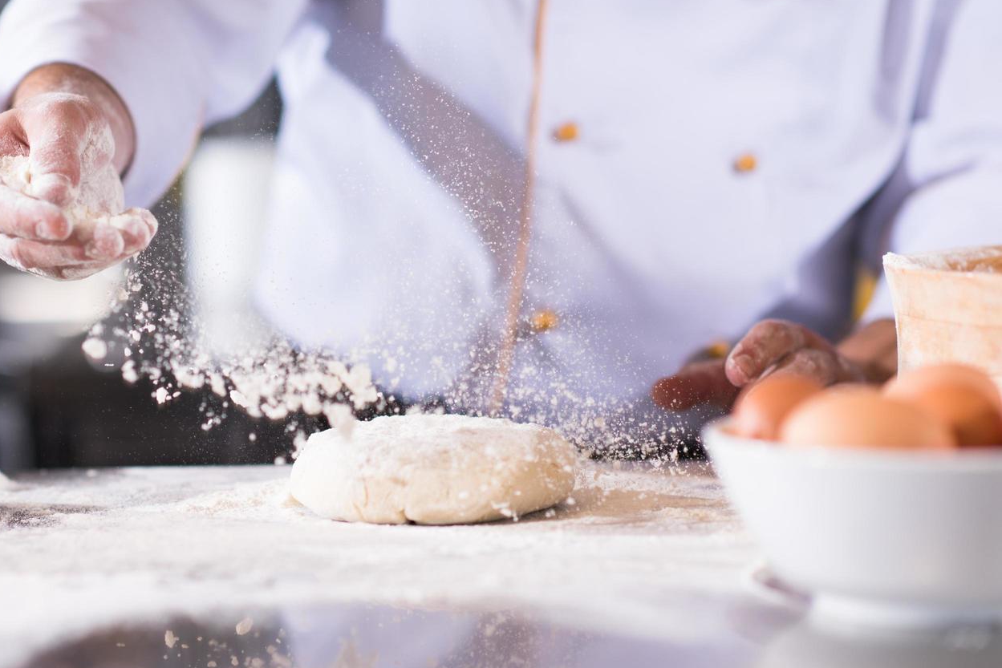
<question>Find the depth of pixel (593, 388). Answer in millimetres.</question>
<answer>The z-distance from the camera to pixel (593, 388) is 1084 millimeters.</answer>
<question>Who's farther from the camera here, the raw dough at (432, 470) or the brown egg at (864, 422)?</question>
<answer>Between the raw dough at (432, 470) and the brown egg at (864, 422), the more distant from the lens is the raw dough.</answer>
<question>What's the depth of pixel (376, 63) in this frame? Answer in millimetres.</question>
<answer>The depth of pixel (376, 63) is 1210 millimeters.</answer>
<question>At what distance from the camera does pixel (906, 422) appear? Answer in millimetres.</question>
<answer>Looking through the camera, pixel (906, 422) is about 653 millimeters away.</answer>
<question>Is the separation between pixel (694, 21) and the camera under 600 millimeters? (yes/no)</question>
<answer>no</answer>
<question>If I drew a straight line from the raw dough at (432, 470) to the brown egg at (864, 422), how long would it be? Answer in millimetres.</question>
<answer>The distance separating the raw dough at (432, 470) and the brown egg at (864, 422) is roughly 273 millimeters.</answer>
